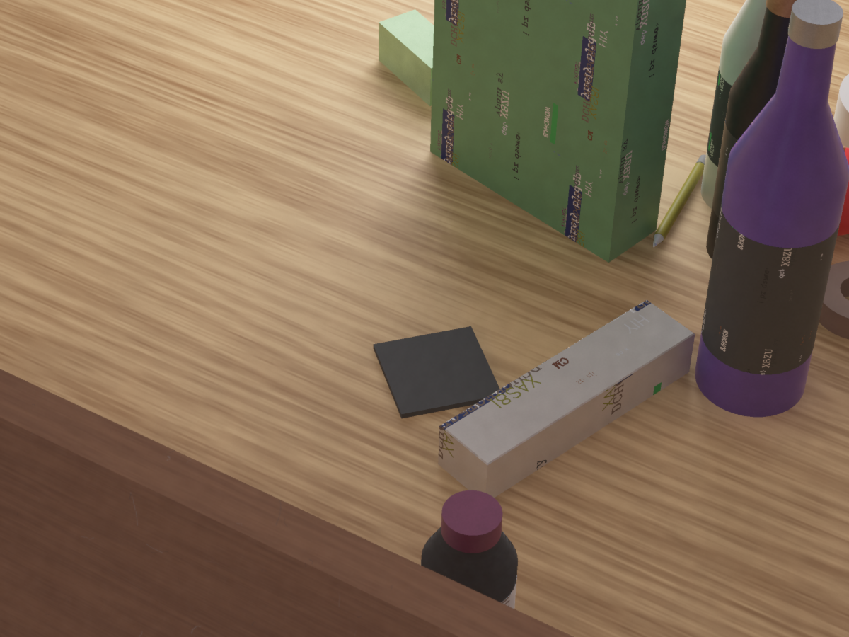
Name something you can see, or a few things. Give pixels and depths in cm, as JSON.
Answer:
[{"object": "bottle", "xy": [777, 231], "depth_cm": 121.8}, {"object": "pen", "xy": [679, 201], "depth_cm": 148.4}]

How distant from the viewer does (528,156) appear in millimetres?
1450

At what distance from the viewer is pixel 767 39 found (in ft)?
4.334

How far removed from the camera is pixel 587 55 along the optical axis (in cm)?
135.0

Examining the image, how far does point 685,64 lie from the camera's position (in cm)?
163.4

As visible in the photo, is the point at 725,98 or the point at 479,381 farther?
the point at 725,98

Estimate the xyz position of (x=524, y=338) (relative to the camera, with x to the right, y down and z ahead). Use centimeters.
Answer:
(7.1, 1.4, 137.9)

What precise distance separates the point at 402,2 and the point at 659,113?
38.3cm

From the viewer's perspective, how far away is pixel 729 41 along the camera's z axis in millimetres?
1405

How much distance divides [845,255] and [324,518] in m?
0.463

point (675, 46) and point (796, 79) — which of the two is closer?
point (796, 79)

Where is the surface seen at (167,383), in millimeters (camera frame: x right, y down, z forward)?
(-176, 45, 1338)

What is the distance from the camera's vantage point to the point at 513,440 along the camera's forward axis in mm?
1252

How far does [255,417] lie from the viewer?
131.6cm

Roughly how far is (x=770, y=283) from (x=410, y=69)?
0.450m

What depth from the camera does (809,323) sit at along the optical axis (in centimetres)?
128.1

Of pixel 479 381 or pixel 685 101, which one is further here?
pixel 685 101

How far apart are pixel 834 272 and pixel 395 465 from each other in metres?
0.363
